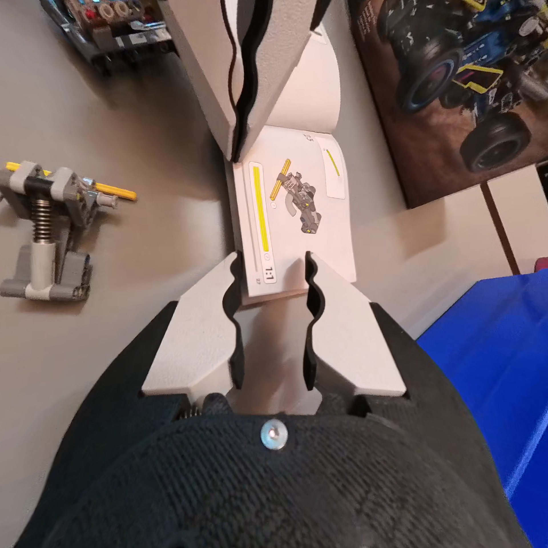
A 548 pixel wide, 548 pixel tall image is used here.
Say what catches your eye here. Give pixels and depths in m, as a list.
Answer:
- larger dark Lego build (116,29): 0.128 m
- booklet (298,240): 0.165 m

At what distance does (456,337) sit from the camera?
7.86 inches

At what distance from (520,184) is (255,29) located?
45.2cm

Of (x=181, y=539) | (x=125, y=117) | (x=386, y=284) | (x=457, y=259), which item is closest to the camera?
(x=181, y=539)

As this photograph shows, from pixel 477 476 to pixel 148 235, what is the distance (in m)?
0.164

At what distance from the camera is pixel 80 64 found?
133 mm

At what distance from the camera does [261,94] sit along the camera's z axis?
10.7 centimetres

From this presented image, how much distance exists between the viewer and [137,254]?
0.450 ft

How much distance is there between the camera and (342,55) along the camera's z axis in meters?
0.219

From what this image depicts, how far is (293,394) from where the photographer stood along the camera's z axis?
0.170m

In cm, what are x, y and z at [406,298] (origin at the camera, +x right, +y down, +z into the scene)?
(13.1, 2.4, 22.7)

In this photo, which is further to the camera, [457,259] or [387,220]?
[457,259]

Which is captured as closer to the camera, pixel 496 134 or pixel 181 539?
pixel 181 539

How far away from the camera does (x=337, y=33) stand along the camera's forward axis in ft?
0.718

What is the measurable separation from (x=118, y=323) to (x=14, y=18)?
0.566 feet

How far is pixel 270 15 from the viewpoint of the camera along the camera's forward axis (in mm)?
88

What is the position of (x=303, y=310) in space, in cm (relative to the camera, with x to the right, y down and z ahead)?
(2.3, 2.9, 17.9)

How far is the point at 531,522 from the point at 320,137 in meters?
0.394
